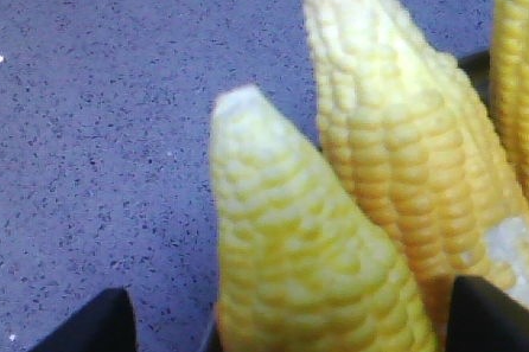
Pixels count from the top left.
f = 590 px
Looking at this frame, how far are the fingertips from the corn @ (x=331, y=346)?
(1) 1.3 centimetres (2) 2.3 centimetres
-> (2) 2.3 centimetres
